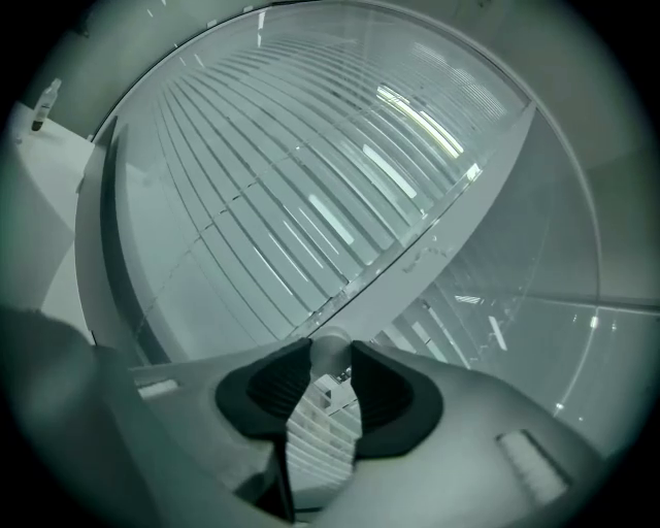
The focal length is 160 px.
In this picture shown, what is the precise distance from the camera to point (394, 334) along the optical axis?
133mm

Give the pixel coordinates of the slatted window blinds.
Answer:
(258, 174)

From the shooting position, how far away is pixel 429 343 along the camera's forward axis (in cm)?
13.4

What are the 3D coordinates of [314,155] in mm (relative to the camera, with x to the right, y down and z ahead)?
(-18, -112, 143)

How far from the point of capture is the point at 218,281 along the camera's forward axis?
0.131 metres

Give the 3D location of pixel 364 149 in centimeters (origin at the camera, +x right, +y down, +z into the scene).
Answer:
(3.7, -12.4, 14.6)

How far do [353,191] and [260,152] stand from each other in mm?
110

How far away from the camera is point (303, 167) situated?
0.142 metres

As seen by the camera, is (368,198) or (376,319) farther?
(368,198)

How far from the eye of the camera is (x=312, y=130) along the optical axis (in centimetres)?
14.4

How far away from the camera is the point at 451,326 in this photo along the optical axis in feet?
0.446

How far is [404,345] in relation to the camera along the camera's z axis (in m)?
0.133

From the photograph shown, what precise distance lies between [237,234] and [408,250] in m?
0.152

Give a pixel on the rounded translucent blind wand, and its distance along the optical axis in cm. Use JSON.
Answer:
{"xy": [331, 351], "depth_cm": 10.2}

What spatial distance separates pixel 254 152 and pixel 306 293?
0.529 ft

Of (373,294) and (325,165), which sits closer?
(373,294)

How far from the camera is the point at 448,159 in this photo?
145mm

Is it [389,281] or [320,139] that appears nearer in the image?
[389,281]

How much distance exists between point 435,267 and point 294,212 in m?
0.132
